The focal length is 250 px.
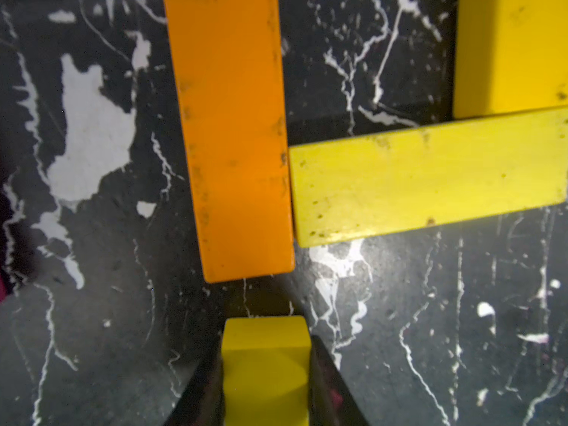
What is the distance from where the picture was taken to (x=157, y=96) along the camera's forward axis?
0.075 meters

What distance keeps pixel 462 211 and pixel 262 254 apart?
6.3 cm

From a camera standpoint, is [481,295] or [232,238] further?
[481,295]

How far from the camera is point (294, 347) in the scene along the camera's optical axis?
81mm

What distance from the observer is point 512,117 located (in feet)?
0.251

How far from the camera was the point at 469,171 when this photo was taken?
0.079 metres

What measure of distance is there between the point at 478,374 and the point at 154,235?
0.481ft

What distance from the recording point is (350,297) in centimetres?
10.0

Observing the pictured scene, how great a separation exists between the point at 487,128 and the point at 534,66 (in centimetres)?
1.8

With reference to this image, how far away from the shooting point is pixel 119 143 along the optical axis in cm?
7.6

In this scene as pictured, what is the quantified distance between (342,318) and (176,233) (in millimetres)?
70

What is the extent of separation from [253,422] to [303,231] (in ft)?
0.202

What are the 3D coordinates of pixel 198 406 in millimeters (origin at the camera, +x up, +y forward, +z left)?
(-45, 63, 21)

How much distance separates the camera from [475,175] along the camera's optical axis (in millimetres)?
80

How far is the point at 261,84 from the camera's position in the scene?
0.216 ft

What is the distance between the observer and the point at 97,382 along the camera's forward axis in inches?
3.68

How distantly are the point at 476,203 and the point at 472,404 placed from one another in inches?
3.79

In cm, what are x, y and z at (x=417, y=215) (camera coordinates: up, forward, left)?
(0.0, 8.0, -4.1)

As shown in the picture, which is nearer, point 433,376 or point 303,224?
point 303,224

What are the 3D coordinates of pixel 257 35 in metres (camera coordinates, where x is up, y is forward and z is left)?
(0.042, 0.063, 0.007)

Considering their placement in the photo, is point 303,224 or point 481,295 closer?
point 303,224
